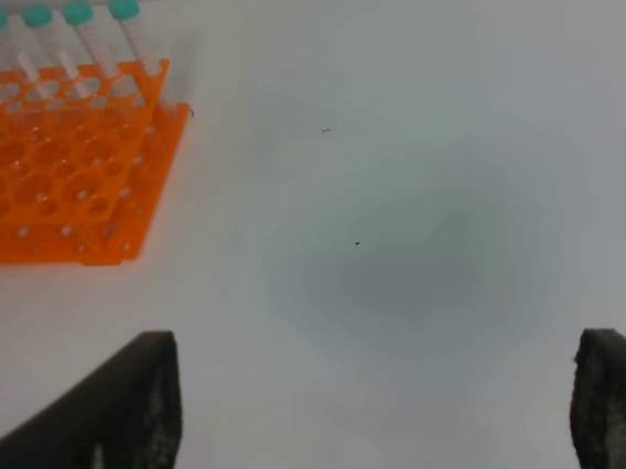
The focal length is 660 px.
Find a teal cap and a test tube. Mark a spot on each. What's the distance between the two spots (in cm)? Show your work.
Teal cap: pixel (123, 6), depth ≈ 49.6 cm
Test tube: pixel (38, 17), depth ≈ 50.2 cm
Difference across the image ≈ 6.7 cm
Depth difference = 50.2 - 49.6 = 0.6 cm
Distance = √(difference across the image² + depth difference²) = √(6.7² + 0.6²) = 6.7 cm
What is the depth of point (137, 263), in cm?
48.4
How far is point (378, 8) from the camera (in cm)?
65.8
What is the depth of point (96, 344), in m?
0.109
